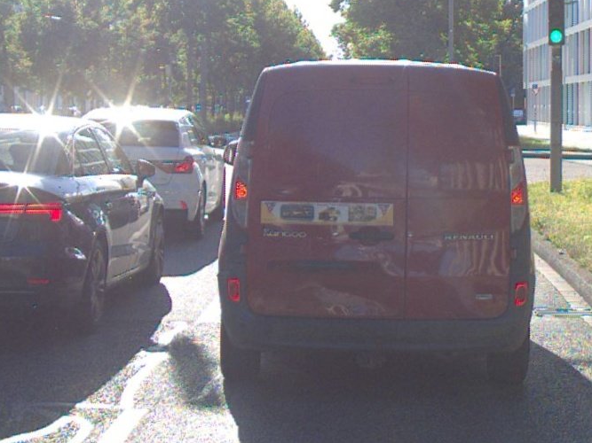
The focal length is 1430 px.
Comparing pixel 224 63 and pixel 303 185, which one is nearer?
pixel 303 185

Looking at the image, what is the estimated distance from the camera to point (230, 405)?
303 inches

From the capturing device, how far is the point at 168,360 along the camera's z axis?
8.72 meters

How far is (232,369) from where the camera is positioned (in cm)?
800

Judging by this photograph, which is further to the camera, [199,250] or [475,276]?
[199,250]

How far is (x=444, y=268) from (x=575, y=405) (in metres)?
0.98

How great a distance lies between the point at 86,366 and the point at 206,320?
180 cm

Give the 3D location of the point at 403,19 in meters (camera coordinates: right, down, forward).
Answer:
(4.90, -8.89, 65.35)

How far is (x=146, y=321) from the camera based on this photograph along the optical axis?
34.1ft

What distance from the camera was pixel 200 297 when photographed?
11.6 m

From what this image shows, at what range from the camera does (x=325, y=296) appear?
7849mm

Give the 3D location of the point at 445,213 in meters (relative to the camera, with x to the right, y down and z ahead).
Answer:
(0.79, -0.04, 7.55)

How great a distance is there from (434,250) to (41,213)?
112 inches

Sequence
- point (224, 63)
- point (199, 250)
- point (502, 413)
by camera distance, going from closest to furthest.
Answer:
point (502, 413), point (199, 250), point (224, 63)

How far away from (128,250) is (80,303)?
1.41 meters

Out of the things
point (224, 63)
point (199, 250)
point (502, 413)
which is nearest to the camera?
point (502, 413)

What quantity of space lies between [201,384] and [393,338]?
1.15m

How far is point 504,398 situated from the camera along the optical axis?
7691 millimetres

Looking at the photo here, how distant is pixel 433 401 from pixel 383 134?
1365 mm

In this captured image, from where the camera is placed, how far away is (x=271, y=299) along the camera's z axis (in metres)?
7.65

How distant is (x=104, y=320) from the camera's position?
32.2ft

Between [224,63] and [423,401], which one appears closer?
[423,401]

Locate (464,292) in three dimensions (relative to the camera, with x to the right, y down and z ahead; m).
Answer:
(0.89, 0.36, 7.57)
